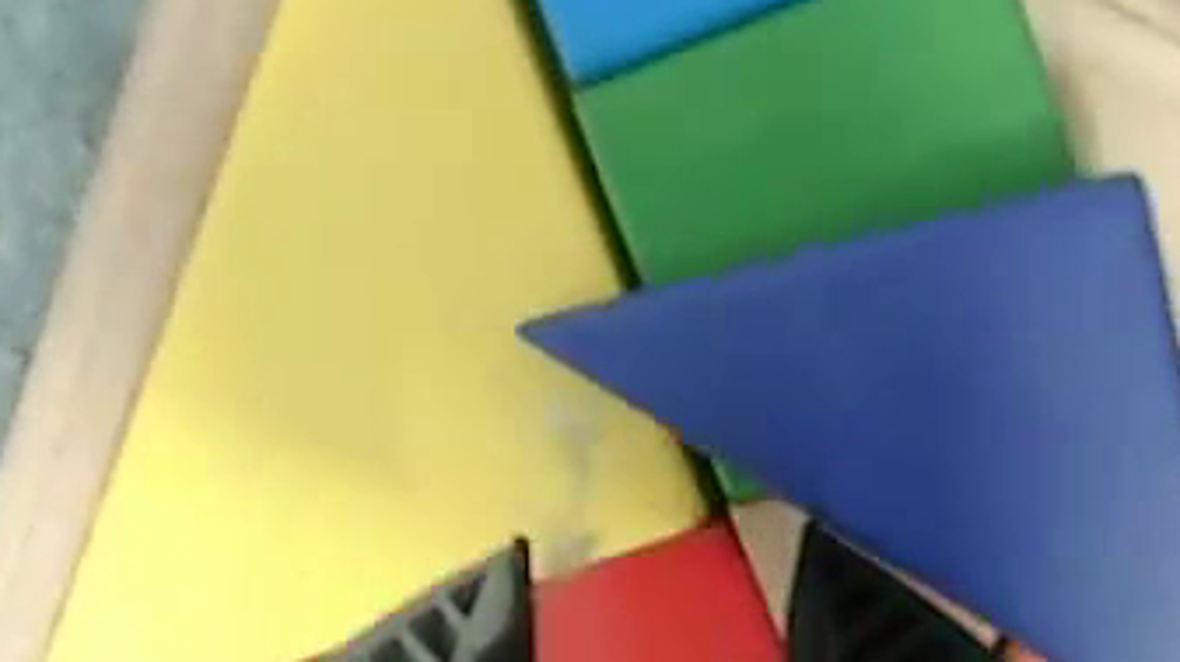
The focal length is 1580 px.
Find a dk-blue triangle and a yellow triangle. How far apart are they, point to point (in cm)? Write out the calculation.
Dk-blue triangle: pixel (957, 408), depth ≈ 12.5 cm
Yellow triangle: pixel (348, 320), depth ≈ 13.7 cm
Offset across the image ≈ 5.2 cm
Depth offset = 13.7 − 12.5 = 1.2 cm
Distance = √(offset across the image² + depth offset²) = √(5.2² + 1.2²) = 5.3 cm
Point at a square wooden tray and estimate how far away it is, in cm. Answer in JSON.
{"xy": [110, 306], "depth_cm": 14.0}
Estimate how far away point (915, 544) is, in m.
0.13
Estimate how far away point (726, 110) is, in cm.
12.9
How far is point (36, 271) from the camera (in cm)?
14.6
